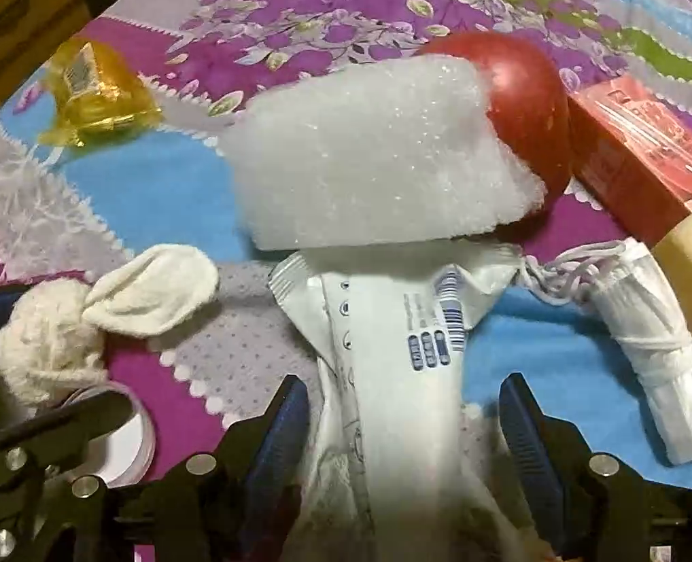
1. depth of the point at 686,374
10.9 centimeters
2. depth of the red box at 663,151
14.3 centimeters
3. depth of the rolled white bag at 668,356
11.2 centimeters
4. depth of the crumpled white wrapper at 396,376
11.9 centimeters
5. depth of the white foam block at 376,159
11.6 centimeters
